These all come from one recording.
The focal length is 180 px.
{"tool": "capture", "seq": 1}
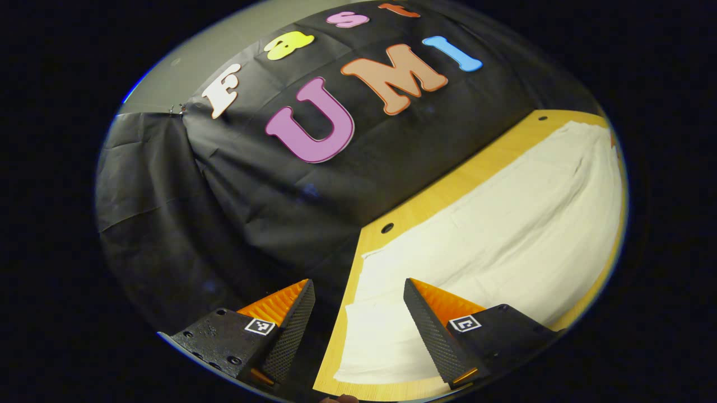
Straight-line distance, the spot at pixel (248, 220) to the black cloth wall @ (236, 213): 0.075 m.
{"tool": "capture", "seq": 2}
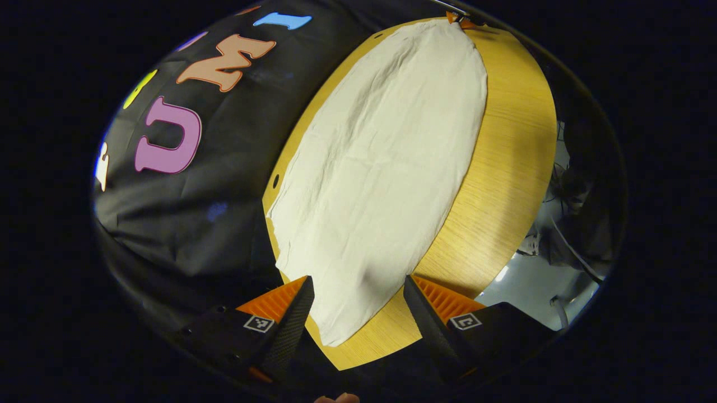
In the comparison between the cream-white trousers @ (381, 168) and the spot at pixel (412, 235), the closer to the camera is the spot at pixel (412, 235).
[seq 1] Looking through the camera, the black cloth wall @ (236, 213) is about 0.661 m away.
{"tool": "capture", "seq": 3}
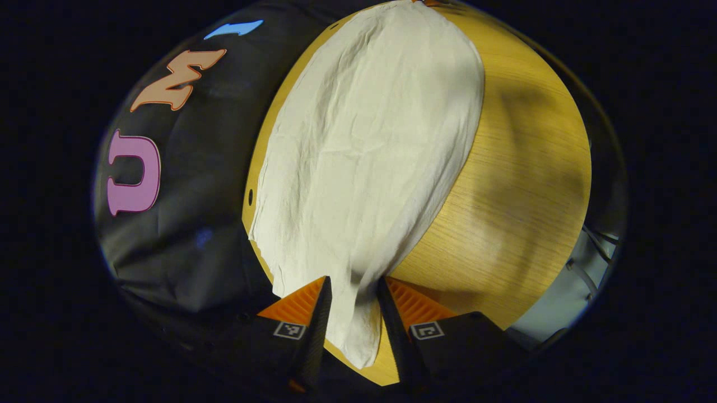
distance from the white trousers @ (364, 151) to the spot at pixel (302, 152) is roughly 0.107 m
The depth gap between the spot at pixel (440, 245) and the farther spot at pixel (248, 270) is 0.456 m.
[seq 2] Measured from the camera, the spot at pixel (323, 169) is 0.282 m away.
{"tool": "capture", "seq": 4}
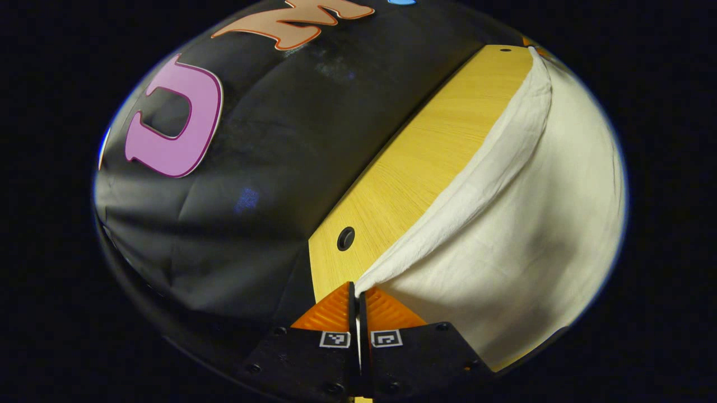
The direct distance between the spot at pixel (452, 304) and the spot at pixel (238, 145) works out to 0.408 m.
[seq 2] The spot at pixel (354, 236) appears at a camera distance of 0.202 m.
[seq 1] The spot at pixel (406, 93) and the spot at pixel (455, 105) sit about 0.192 m from each other.
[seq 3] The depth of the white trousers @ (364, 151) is 0.154 m.
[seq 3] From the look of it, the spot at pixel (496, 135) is 0.082 m from the camera.
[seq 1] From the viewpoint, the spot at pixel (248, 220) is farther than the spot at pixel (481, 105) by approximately 0.204 m.
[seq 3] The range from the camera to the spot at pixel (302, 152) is 0.221 m.
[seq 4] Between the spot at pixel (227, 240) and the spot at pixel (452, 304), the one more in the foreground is the spot at pixel (452, 304).
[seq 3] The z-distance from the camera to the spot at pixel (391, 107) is 0.134 m.
